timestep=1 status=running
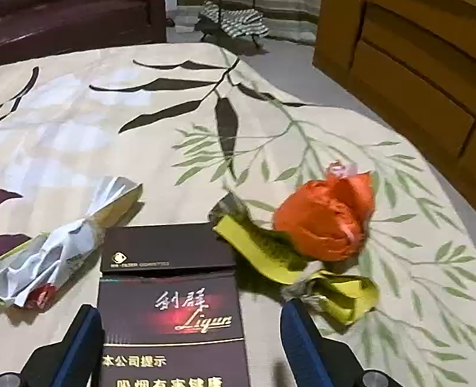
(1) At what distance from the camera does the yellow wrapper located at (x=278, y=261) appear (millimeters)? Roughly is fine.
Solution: That's 158 mm.
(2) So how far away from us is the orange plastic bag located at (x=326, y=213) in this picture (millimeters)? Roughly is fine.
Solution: Maybe 157 mm.
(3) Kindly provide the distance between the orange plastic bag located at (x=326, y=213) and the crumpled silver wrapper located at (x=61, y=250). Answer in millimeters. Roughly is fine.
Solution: Close to 118 mm.
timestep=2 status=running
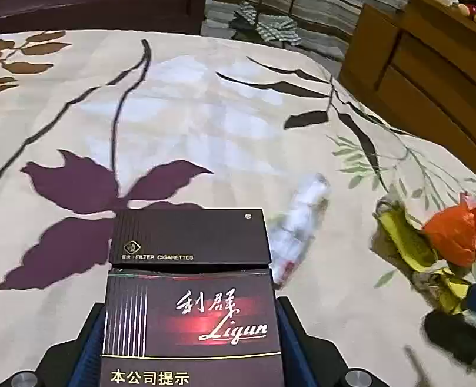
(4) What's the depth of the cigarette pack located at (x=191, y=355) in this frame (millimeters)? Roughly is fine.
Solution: 96 mm, roughly.
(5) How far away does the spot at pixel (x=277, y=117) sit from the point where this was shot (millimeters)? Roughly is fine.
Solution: About 284 mm.
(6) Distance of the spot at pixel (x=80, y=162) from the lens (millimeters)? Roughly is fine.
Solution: Maybe 197 mm.
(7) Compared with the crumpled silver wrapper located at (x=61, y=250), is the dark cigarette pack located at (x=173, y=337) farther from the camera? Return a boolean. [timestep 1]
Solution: false
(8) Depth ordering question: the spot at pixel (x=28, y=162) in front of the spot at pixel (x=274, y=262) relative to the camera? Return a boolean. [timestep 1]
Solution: false
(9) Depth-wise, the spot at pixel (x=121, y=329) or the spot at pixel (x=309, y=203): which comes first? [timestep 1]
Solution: the spot at pixel (x=121, y=329)
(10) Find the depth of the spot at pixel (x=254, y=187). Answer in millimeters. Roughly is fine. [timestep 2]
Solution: I'd say 216 mm.
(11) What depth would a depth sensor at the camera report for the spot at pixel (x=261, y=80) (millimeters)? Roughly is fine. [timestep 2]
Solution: Its depth is about 359 mm.
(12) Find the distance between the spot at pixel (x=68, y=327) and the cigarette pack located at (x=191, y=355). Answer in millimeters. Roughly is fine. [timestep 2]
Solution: About 65 mm.
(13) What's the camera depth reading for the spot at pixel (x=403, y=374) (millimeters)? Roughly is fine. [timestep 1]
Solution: Maybe 132 mm.
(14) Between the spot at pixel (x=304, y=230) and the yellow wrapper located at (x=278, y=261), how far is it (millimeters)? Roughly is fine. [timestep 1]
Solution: Approximately 18 mm.
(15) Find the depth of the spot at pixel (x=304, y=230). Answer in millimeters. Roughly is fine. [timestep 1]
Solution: Roughly 161 mm.
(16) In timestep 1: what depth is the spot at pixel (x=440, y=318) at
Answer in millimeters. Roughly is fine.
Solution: About 153 mm from the camera.
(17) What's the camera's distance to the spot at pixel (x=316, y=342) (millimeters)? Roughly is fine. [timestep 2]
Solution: Somewhere near 94 mm.
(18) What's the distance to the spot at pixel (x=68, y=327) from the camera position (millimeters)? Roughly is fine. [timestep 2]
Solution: Close to 128 mm.
